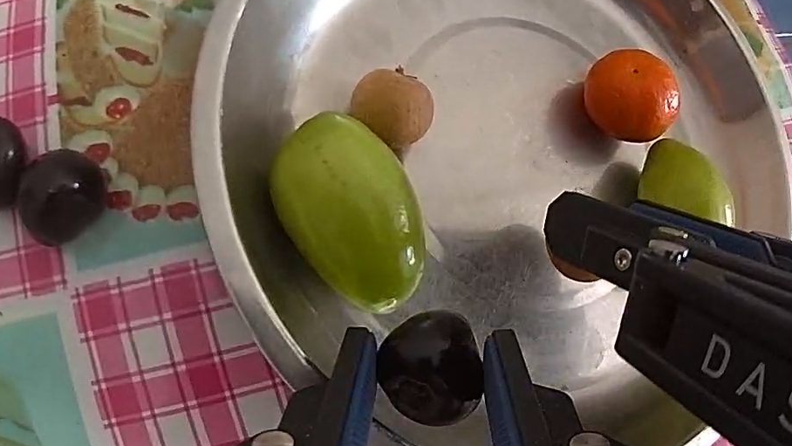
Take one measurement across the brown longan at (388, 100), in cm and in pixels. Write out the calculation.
Actual span ≈ 2.5 cm
Endpoints: (362, 77), (426, 133)
Apparent span = √((426 - 362)² + (133 - 77)²) = 85 px
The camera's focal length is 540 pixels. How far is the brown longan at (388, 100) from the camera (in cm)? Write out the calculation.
Depth = focal length × actual span / apparent span = 540 × 2.5 / 85 = 15.9 cm
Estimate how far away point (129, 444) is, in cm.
12.6
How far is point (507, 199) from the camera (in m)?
0.183
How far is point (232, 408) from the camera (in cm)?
13.9
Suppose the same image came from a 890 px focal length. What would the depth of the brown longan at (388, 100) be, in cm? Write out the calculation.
Depth = focal length × actual span / apparent span = 890 × 2.5 / 85 = 26.2 cm
